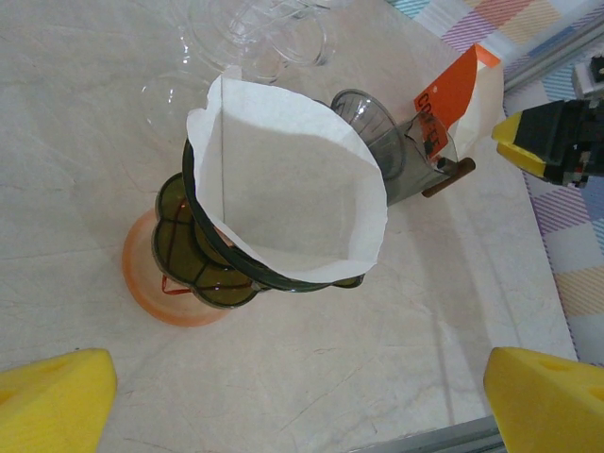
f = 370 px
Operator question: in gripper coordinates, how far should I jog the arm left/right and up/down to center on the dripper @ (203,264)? left: 5.6 cm, down: 4.5 cm
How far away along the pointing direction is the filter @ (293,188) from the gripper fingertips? 13.5 cm
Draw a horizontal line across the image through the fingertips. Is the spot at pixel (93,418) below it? yes
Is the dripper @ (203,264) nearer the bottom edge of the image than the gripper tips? no
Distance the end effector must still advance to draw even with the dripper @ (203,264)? 12.2 cm
